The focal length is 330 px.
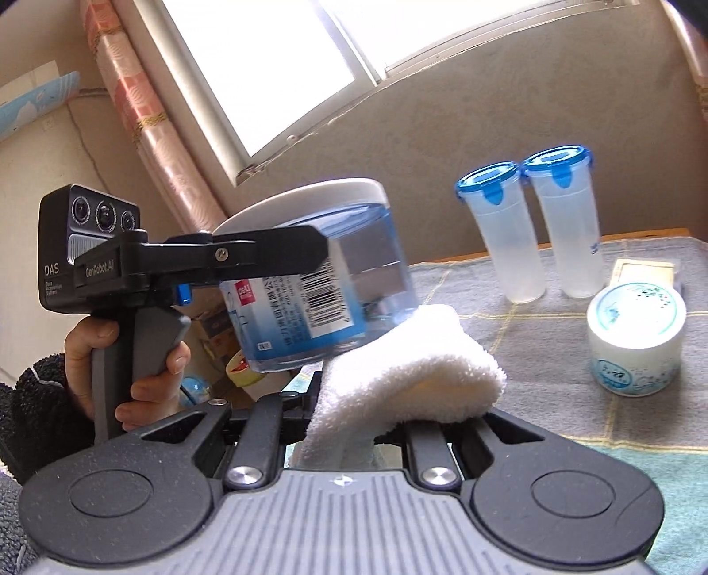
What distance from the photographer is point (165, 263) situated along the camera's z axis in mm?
100

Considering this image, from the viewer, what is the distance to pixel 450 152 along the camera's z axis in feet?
2.19

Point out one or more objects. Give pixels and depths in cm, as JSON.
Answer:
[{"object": "folded white towel", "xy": [398, 367], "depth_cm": 7.8}]

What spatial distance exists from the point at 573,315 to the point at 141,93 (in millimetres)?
1720

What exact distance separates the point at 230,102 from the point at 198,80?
0.22m

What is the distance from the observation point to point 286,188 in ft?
3.52

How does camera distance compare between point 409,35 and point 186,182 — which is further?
point 186,182

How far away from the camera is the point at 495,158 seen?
1.992 ft

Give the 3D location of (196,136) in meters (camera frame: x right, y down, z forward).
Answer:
(-0.625, -0.719, 1.182)

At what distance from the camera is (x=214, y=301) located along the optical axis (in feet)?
5.50

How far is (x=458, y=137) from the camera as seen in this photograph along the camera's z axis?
0.63 m

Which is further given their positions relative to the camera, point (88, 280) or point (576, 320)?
point (576, 320)

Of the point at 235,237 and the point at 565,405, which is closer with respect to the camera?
the point at 235,237

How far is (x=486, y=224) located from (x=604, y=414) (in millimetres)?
239

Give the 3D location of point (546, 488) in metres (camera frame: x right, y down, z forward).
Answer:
(0.039, 0.035, 0.046)

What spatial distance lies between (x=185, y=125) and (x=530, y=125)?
1.32 meters

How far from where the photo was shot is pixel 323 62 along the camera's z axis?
2.653 ft

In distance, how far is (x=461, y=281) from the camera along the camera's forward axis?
502 mm
